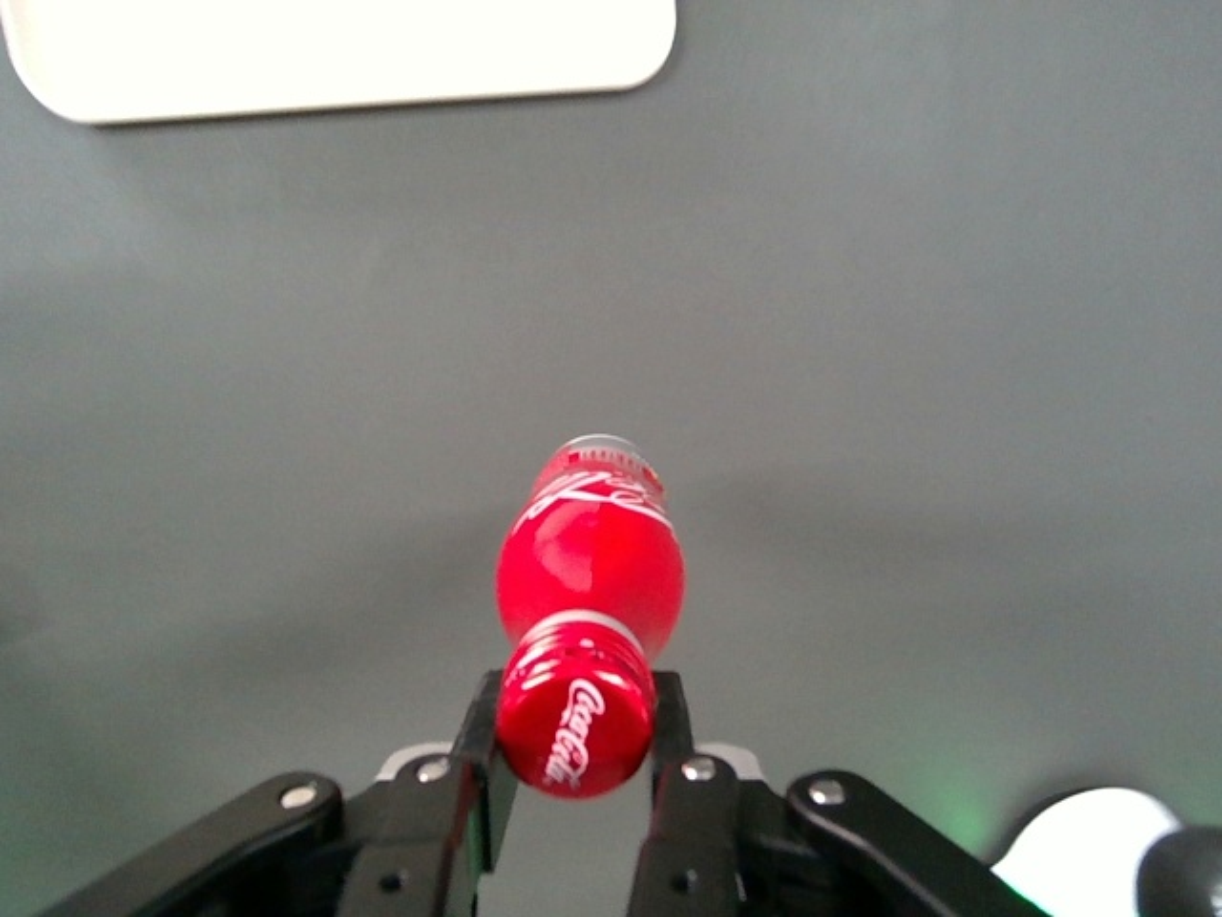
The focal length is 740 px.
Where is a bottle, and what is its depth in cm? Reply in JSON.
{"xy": [592, 562], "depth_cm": 16.9}
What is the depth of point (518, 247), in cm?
45.1
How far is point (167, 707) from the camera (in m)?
0.488
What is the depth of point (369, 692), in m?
0.496
